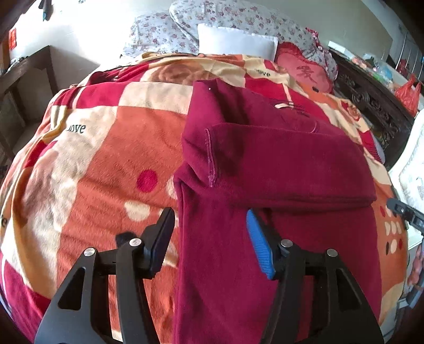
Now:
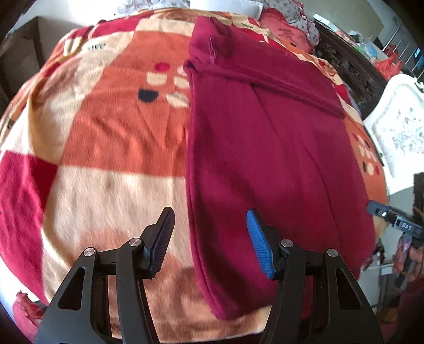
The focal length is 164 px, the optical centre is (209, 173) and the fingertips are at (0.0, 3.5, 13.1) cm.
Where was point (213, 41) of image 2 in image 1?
[213, 139]
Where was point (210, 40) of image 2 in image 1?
[209, 140]
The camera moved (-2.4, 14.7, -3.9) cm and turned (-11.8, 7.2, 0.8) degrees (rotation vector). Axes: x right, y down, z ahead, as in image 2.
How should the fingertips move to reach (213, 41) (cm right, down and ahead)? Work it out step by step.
In image 1: (213, 139)
Lens distortion: too large to triangulate
Depth ~ 20.8 cm
Right of the camera ~ 0.7 cm
Down from the camera ~ -22.1 cm
From the fingertips = (right, down, depth) - fingertips = (0.7, -22.1, 20.8) - (0.0, 3.5, 13.1) = (0.7, -25.6, 7.7) cm
Between the fingers? no
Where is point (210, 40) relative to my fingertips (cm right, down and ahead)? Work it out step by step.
In image 1: (209, 140)
Lens distortion: too large to triangulate
Depth ~ 20.7 cm
Right of the camera ~ 0.1 cm
Down from the camera ~ -22.2 cm
From the fingertips = (right, down, depth) - fingertips = (0.1, -22.2, 20.7) - (0.0, 3.5, 13.1) = (0.1, -25.7, 7.6) cm
Between the fingers? no
